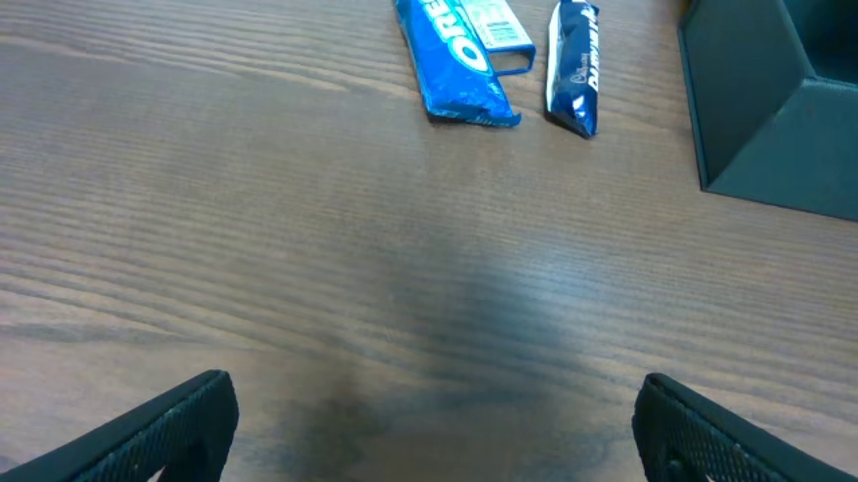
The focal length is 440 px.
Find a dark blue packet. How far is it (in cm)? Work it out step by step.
Location: (460, 86)
Endpoints: (419, 81), (483, 48)
Apparent size = sqrt((483 - 419)**2 + (81 - 48)**2) = 72 px
Real size ~ 4.5 cm
Distance from the camera = focal length * real size / apparent size = 440 * 4.5 / 72 = 27.5 cm
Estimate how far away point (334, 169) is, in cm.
25.5
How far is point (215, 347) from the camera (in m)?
0.20
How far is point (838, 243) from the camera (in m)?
0.24
